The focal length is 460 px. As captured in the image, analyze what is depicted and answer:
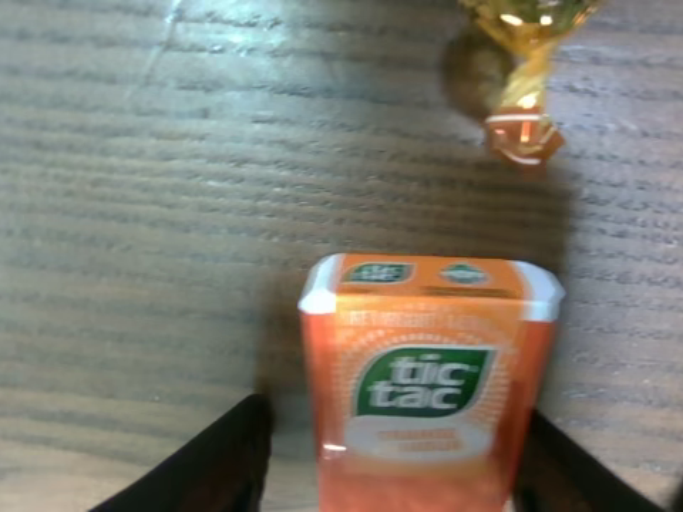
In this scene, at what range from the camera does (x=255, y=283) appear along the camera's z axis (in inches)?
3.39

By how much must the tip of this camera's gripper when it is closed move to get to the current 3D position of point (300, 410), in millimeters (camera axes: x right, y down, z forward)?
(-16, -3, 2)

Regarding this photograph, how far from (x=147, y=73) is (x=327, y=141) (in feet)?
0.10

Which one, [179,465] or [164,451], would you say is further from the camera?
[164,451]

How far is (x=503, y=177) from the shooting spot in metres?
0.07

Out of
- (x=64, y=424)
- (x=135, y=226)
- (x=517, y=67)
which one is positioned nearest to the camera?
(x=517, y=67)

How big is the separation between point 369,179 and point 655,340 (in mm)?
64

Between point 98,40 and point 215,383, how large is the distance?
6.4cm

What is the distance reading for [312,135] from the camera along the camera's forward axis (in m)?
0.07

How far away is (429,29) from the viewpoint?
6.6cm

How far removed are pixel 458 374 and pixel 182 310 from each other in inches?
2.09

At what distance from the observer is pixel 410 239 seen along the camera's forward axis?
0.08 m

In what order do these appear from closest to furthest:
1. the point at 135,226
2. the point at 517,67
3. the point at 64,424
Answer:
the point at 517,67, the point at 135,226, the point at 64,424

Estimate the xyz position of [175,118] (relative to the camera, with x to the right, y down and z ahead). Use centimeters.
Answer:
(-2.6, -2.2, 7.5)

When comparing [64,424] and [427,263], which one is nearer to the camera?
[427,263]

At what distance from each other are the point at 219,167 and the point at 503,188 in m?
0.05

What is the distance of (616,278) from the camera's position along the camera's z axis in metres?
0.08

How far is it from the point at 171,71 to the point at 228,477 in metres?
0.07

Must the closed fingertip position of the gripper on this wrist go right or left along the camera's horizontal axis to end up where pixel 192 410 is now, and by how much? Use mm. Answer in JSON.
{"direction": "left", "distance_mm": 39}

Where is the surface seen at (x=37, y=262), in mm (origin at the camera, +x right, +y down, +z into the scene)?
(-55, 1, 88)

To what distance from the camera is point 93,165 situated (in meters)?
0.08

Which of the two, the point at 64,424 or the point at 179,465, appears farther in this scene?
the point at 64,424

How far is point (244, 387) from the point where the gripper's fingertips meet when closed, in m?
0.03

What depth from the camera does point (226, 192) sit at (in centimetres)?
7.9

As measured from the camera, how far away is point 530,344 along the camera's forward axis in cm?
6.6

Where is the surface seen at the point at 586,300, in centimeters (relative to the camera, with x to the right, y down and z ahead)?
(4.6, 0.8, 8.2)
